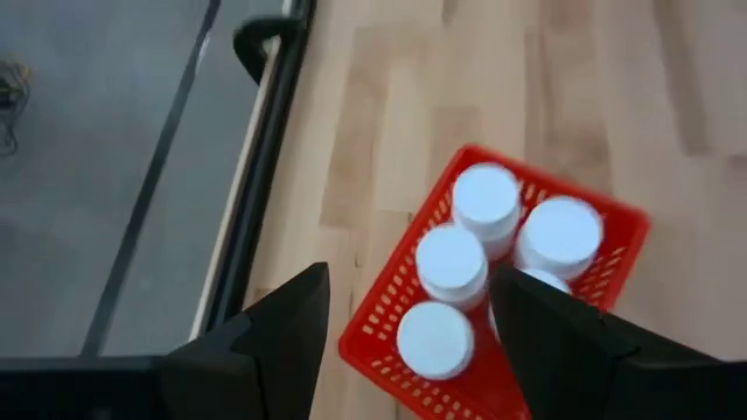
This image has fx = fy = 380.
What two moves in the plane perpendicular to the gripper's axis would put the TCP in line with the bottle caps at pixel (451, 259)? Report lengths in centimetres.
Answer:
Right: 2.9 centimetres, then down: 3.6 centimetres
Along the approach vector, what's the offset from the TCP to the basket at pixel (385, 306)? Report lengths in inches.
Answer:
3.9 inches
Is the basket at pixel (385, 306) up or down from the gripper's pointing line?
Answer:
Down
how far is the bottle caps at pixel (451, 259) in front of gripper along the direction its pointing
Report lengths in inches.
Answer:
3.3 inches
